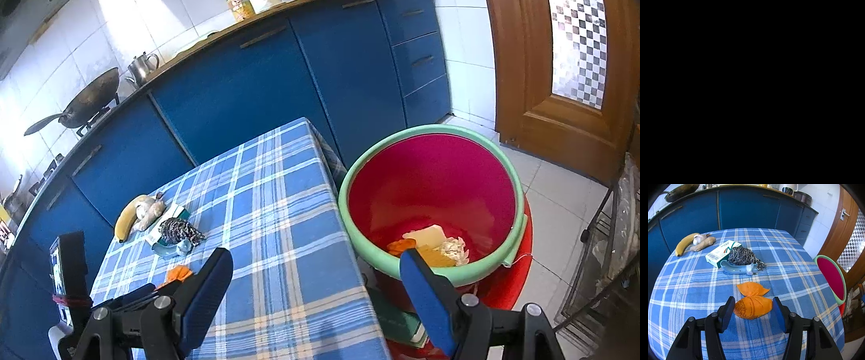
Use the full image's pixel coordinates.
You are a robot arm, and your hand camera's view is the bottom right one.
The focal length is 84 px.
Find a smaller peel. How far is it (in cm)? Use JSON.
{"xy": [752, 289], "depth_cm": 14.1}
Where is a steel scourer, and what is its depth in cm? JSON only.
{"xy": [742, 256], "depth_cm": 16.1}
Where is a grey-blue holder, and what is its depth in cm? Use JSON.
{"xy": [734, 268], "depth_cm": 16.9}
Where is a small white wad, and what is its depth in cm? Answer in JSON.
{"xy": [749, 269], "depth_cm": 16.4}
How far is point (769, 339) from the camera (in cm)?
10.0
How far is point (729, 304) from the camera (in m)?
0.095
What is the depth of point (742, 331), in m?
0.105
